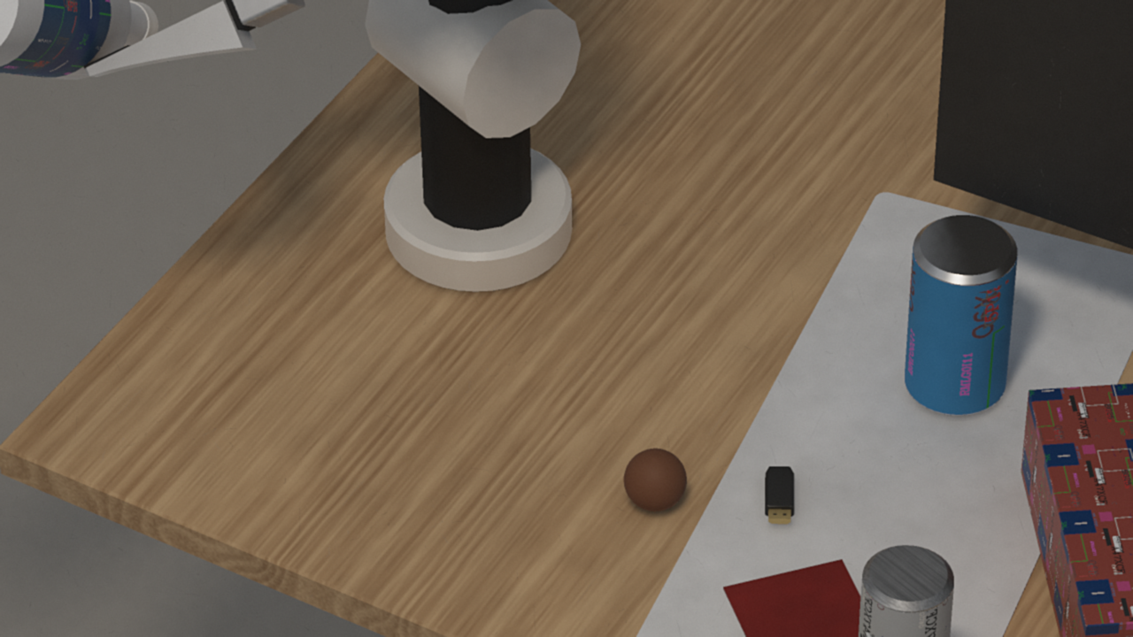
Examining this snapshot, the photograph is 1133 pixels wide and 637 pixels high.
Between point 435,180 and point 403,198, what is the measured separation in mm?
46

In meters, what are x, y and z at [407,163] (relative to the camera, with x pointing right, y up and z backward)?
(-0.108, 0.106, -2.769)

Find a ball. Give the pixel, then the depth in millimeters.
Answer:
(655, 479), 2543 millimeters

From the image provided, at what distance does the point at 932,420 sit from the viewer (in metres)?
2.63

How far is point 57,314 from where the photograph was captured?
3879mm

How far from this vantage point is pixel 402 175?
9.054 feet

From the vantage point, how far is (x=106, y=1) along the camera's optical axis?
2384mm

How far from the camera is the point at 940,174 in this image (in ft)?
8.59

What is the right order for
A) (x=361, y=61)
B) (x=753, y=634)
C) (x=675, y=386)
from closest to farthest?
1. (x=753, y=634)
2. (x=675, y=386)
3. (x=361, y=61)

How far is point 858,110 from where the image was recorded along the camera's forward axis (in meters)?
2.86

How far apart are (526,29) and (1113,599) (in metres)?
0.53

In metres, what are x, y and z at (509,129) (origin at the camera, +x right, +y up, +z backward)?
(-0.037, 0.123, -2.644)

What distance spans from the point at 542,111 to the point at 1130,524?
485 millimetres

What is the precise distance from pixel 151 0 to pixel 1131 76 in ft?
6.31

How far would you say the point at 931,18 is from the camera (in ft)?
9.63

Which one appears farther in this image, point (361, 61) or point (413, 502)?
point (361, 61)

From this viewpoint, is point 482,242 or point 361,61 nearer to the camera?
point 482,242

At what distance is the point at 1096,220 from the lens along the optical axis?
257.4 cm
